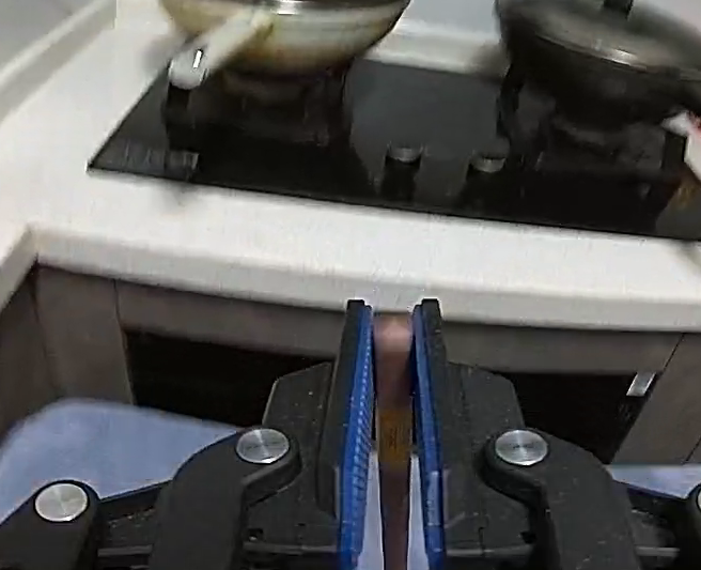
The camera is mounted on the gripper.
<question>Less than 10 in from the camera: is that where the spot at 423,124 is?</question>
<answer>no</answer>
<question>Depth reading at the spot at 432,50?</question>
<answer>Depth: 39.9 in.</answer>
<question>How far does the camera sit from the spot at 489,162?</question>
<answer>The depth is 27.3 in.</answer>
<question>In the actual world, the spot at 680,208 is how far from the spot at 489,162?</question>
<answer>About 10.2 in.</answer>
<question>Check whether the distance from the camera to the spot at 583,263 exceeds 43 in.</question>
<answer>no</answer>
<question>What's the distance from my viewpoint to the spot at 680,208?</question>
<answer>It's roughly 28.7 in from the lens.</answer>
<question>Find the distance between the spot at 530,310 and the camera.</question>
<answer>About 24.0 in.</answer>
